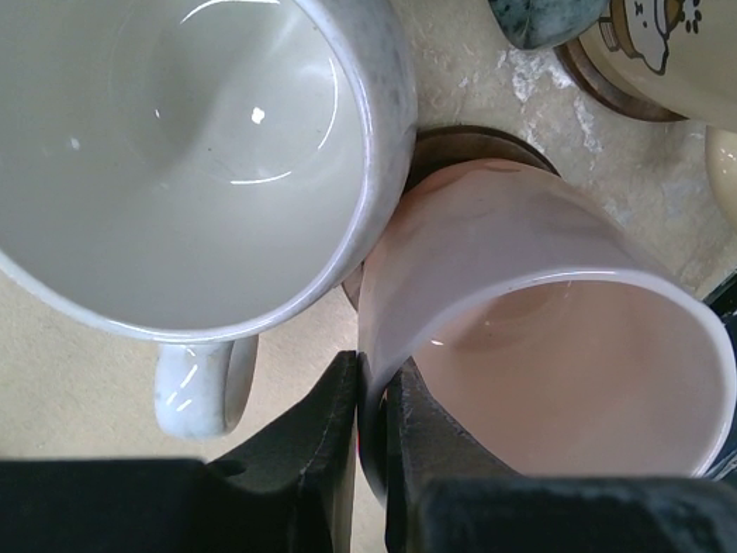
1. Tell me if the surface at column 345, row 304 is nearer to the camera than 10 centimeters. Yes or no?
no
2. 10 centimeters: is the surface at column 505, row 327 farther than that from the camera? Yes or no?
yes
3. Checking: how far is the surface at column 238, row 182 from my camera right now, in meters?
I'd say 0.176 meters.
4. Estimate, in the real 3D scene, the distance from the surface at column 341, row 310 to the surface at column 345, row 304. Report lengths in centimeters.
Estimated: 0.3 centimeters.
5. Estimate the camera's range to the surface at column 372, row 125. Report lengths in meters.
Depth: 0.093 meters.
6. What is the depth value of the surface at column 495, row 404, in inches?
Somewhere near 7.3 inches.
